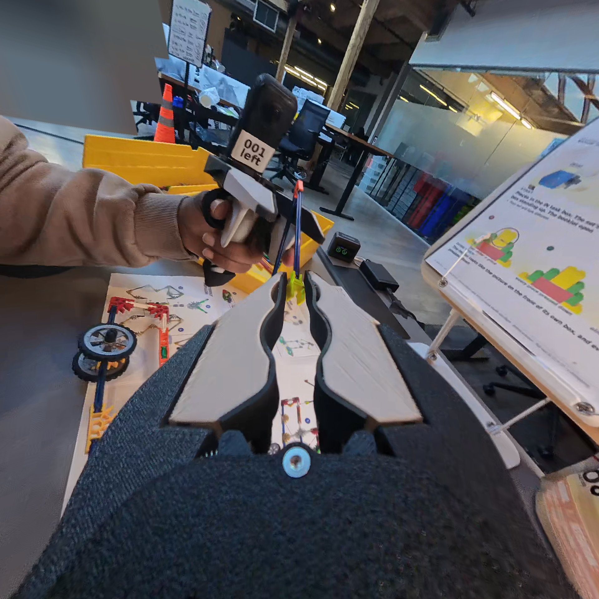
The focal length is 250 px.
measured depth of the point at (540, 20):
3174 mm
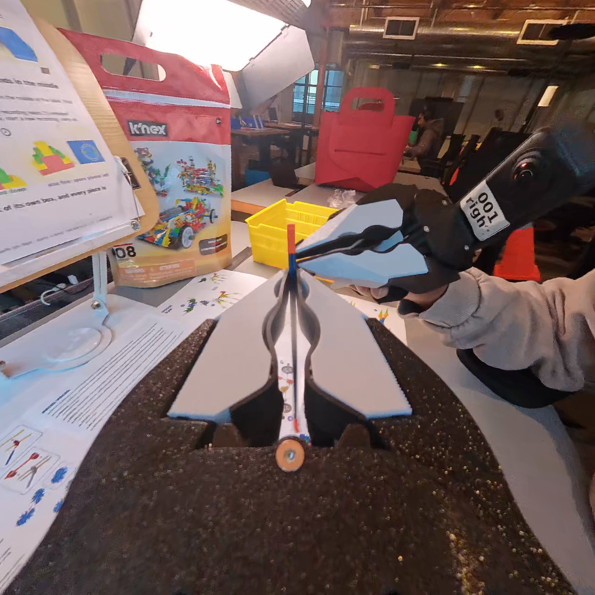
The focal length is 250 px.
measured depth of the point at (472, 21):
4585 mm
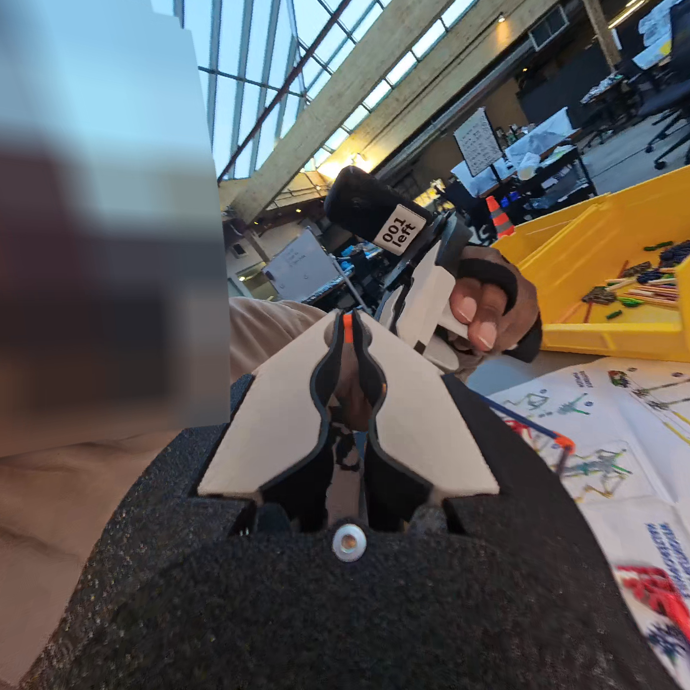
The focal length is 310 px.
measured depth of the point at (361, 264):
3987 mm
